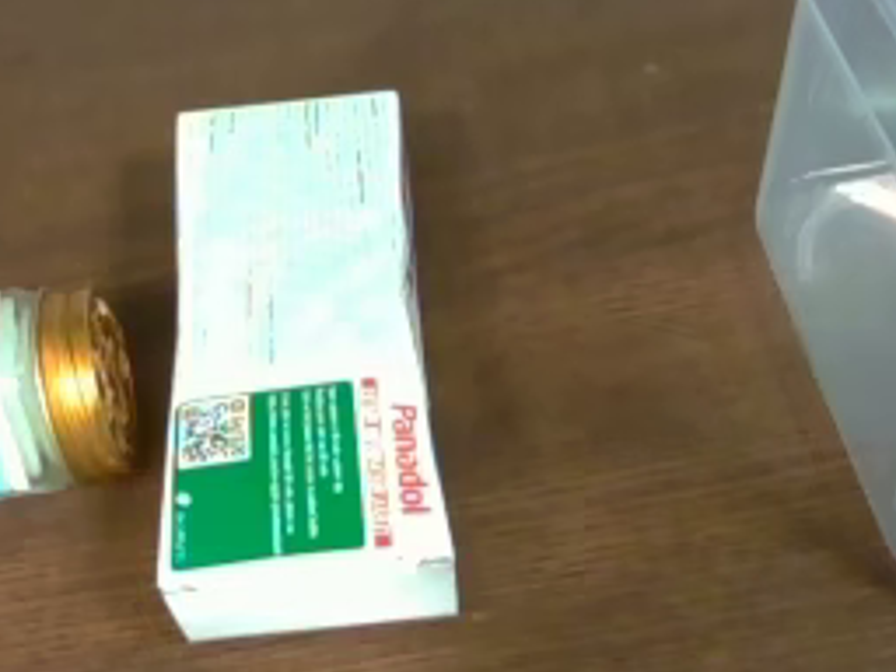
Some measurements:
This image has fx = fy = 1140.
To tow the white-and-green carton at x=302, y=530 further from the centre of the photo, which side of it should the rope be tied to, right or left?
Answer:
left
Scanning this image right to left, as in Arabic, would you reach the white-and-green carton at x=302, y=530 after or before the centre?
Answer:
after
